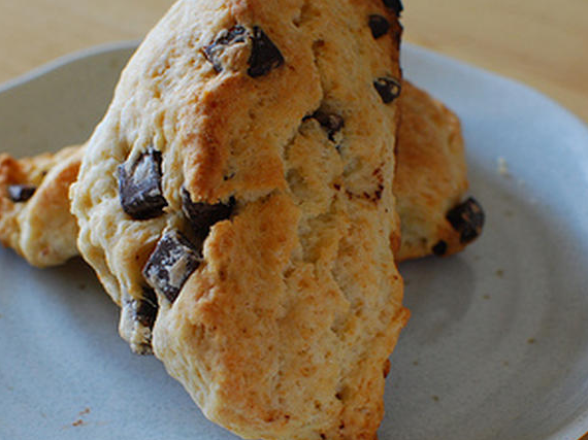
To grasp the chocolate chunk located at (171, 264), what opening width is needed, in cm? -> ~0.9 centimeters.
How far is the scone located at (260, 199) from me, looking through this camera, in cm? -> ~24.4 centimeters.
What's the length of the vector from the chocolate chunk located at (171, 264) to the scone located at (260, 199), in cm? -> ~2.2 centimeters.
